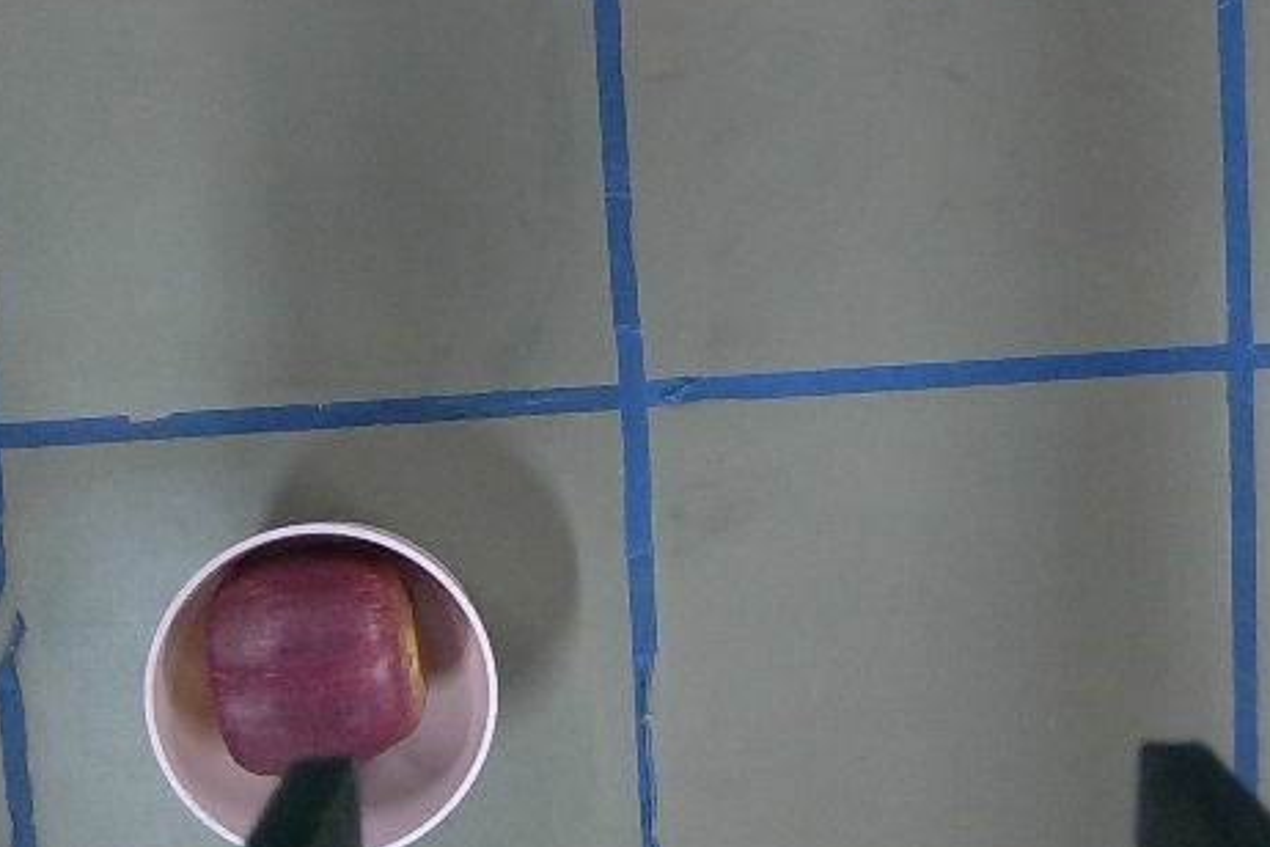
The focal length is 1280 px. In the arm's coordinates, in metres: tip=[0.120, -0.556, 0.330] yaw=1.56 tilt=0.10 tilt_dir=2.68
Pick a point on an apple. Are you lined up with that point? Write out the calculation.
Apple: pixel (314, 647)
Going straight down, the gripper lands at: (647, 461)
Error right in the picture: about -0.119 m
Error up in the picture: about -0.057 m
Picture right, in the arm's axes = (cos(yaw), sin(yaw)) = (cos(1.56), sin(1.56)) = (0.011, 1.000)
Picture up, in the arm's axes = (-sin(yaw), cos(yaw)) = (-1.000, 0.011)
Move = error right * picture right + error up * picture up = -0.119 * (0.011, 1.000) + (-0.057) * (-1.000, 0.011) = (0.056, -0.120) m
Target = tip + move = (0.120, -0.556) + (0.056, -0.120) = (0.176, -0.676) m
Distance to move = sqrt(0.056^2 + (-0.120)^2) = 0.132 m
Lined up (within 0.02 m)? 0.132 >= 0.02, so no
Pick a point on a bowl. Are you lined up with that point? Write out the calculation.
Bowl: pixel (410, 785)
Going straight down, the gripper lands at: (647, 461)
Error right in the picture: about -0.091 m
Error up in the picture: about -0.115 m
Picture right, in the arm's axes = (cos(yaw), sin(yaw)) = (cos(1.56), sin(1.56)) = (0.011, 1.000)
Picture up, in the arm's axes = (-sin(yaw), cos(yaw)) = (-1.000, 0.011)
Move = error right * picture right + error up * picture up = -0.091 * (0.011, 1.000) + (-0.115) * (-1.000, 0.011) = (0.114, -0.092) m
Target = tip + move = (0.120, -0.556) + (0.114, -0.092) = (0.234, -0.648) m
Distance to move = sqrt(0.114^2 + (-0.092)^2) = 0.146 m
Lined up (within 0.02 m)? 0.146 >= 0.02, so no
